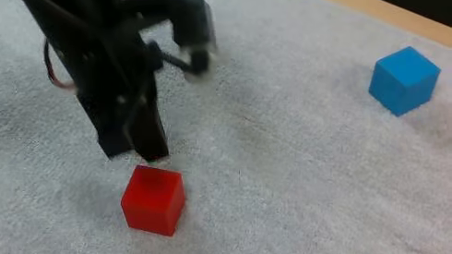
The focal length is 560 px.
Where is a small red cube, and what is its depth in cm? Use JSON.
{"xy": [153, 199], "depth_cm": 44.7}
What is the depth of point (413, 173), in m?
0.484
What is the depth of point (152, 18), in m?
0.361
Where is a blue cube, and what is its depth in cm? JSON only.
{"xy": [406, 77], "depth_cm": 50.1}
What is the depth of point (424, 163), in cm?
49.0
